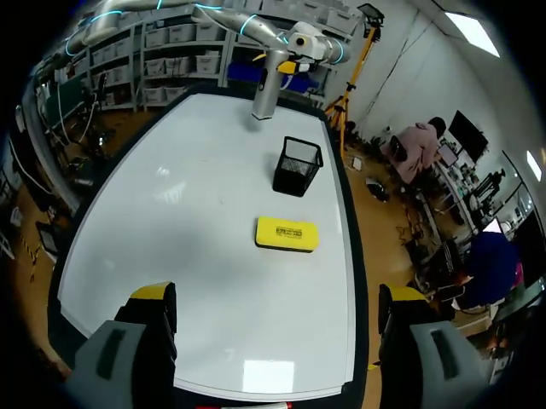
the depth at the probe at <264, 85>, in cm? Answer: That's 33.8 centimetres.
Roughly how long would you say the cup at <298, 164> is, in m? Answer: 0.120 metres, roughly.
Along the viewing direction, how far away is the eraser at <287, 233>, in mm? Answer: Roughly 302 millimetres.
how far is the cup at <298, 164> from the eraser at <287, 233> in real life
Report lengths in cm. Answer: Around 12.7 centimetres.
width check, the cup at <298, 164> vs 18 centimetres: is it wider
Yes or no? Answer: no
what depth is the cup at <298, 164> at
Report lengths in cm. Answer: Roughly 32.5 centimetres.
